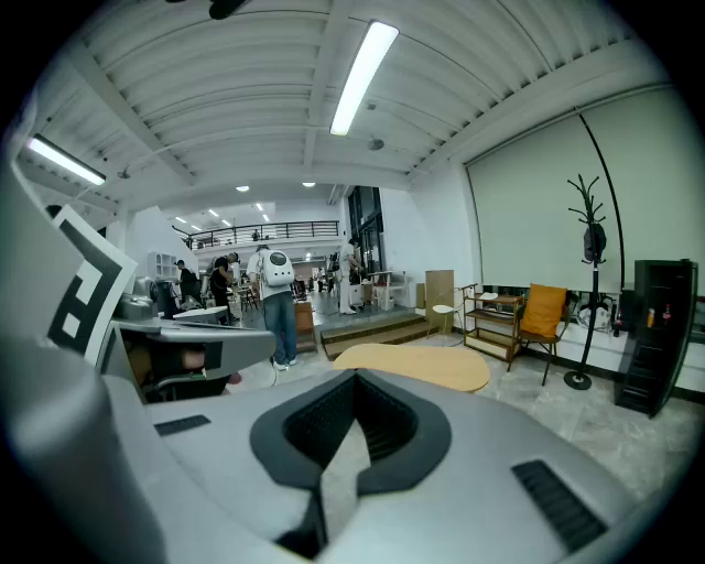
Quick check: how far is pixel (331, 169) from pixel (215, 322)? I need it in m. A rough figure will do. Answer in JSON.
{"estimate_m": 2.7}
What distance is there between pixel (474, 165) and pixel (491, 314)? I need it in m. A rough figure will do. Answer in JSON.
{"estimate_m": 2.1}
What depth does the camera see pixel (359, 138) at? I need it in m. A rough figure will do. Answer in JSON.
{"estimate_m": 1.8}
